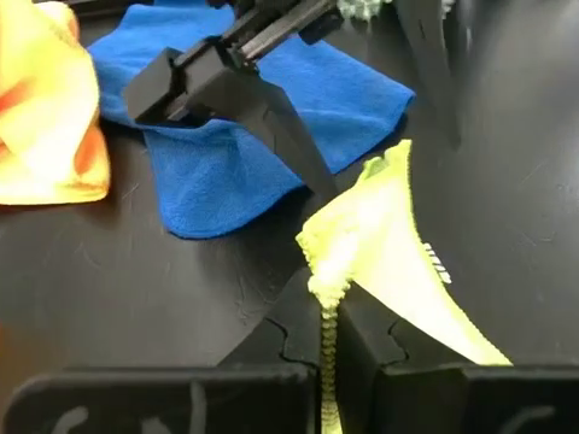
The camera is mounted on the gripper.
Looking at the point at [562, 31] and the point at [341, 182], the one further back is the point at [562, 31].
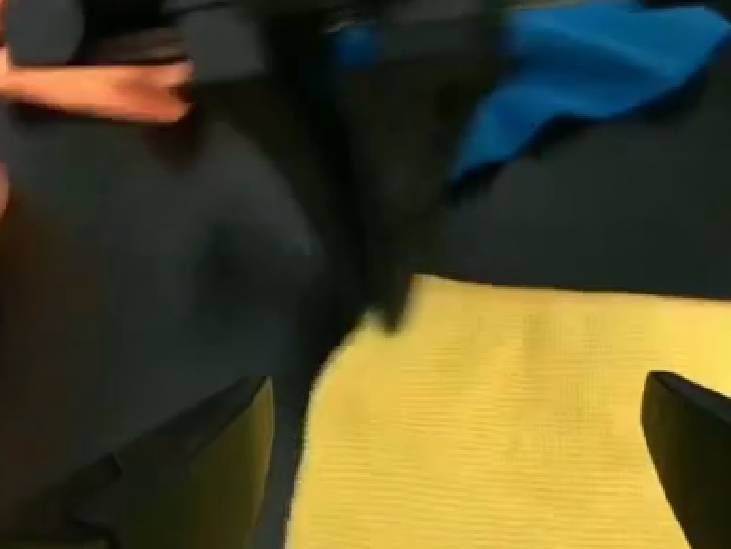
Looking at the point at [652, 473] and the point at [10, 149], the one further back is the point at [10, 149].
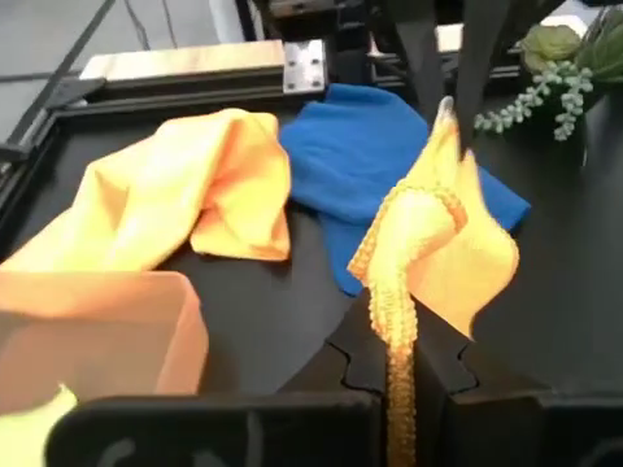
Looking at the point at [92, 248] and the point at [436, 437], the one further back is the point at [92, 248].
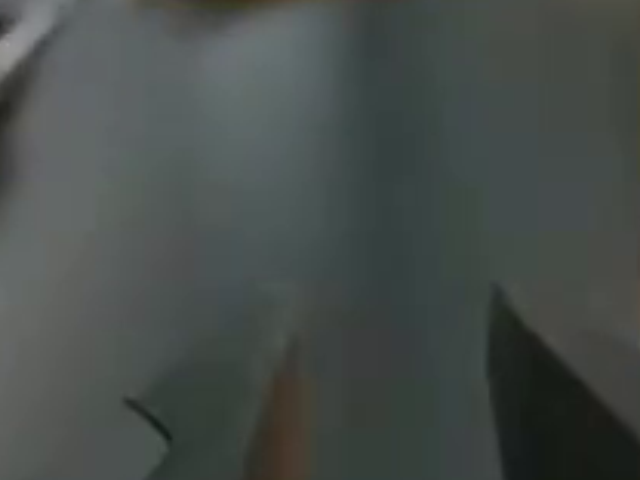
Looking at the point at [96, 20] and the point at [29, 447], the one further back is the point at [96, 20].
